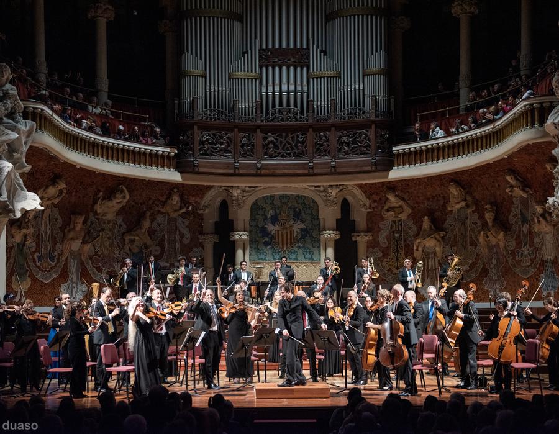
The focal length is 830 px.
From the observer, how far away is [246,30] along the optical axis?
1731 cm

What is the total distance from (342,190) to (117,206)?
4.65 m

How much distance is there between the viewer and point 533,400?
5.49m

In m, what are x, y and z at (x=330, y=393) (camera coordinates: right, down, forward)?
(0.63, 2.21, 10.41)

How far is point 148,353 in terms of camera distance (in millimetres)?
10164

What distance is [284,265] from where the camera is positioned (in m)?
15.5

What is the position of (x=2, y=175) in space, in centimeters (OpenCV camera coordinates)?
(-337, -51, 1009)

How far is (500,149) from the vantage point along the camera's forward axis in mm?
13961

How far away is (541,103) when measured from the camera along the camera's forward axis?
41.0 feet

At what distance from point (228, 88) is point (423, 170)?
4310 millimetres

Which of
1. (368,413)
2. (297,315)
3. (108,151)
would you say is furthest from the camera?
(108,151)

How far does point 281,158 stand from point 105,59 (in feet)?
13.4

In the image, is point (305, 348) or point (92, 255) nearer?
point (305, 348)

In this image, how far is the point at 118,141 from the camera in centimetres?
1548

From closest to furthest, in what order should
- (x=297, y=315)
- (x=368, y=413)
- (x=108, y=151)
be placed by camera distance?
(x=368, y=413) < (x=297, y=315) < (x=108, y=151)

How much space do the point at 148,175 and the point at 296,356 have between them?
6.64 metres

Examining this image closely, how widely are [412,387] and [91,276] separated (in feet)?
26.0

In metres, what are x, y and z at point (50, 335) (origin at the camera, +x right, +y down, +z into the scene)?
(-3.29, 1.70, 11.92)

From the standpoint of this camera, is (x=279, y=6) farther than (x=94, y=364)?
Yes

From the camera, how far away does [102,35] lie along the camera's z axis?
16.8 meters

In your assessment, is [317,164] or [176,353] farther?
[317,164]

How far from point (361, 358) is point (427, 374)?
207 cm

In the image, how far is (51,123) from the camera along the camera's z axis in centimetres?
1324
